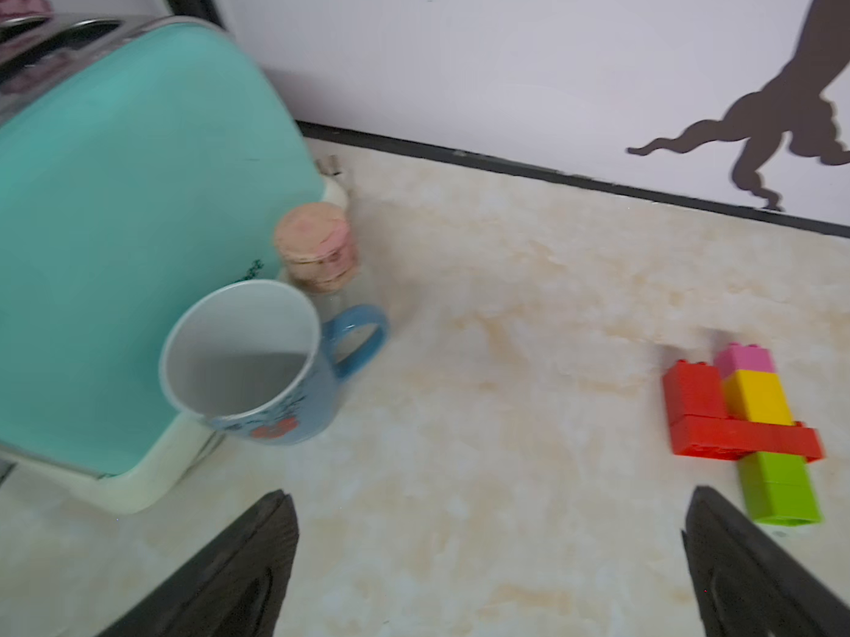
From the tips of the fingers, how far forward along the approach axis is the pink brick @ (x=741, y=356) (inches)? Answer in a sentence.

The pink brick @ (x=741, y=356) lies ahead of the gripper tips, along the gripper axis, by 8.1 inches.

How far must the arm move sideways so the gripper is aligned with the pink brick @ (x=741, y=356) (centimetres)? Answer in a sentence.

I need to move sideways to line up with the pink brick @ (x=741, y=356), and the move is 20.7 centimetres to the right.

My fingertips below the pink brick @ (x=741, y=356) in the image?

Yes.

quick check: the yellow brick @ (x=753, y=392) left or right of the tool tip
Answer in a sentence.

To reach the yellow brick @ (x=753, y=392), the hand has to go right.

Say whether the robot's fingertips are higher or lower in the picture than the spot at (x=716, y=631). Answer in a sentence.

The robot's fingertips are higher in the picture.

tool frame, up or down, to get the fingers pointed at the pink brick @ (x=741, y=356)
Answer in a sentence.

In gripper coordinates, pointing straight at the pink brick @ (x=741, y=356) requires the gripper to move down.

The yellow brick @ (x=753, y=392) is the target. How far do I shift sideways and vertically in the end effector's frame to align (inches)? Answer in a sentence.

The sideways and vertical offset from the gripper's axis to the yellow brick @ (x=753, y=392) is 8.1 inches to the right and 4.8 inches down.

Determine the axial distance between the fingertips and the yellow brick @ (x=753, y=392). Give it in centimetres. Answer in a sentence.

The forward distance from the fingertips along the gripper's axis to the yellow brick @ (x=753, y=392) is 18.2 centimetres.

